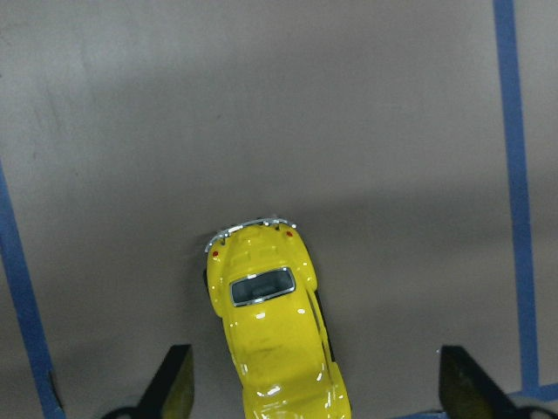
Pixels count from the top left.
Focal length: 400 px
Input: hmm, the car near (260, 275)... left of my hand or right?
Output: I'd say left.
